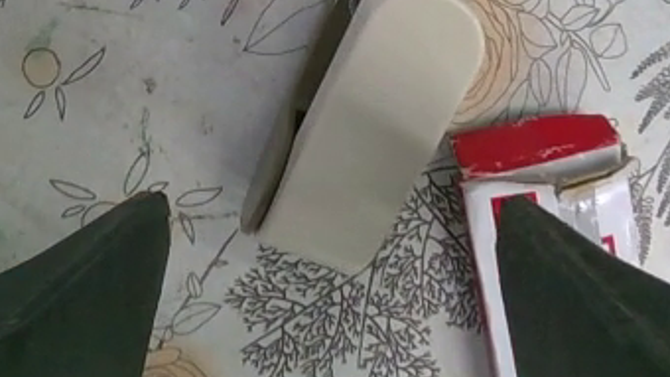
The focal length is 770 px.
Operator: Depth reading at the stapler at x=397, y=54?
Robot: 12.9 centimetres
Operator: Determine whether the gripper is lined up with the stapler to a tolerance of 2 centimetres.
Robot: no
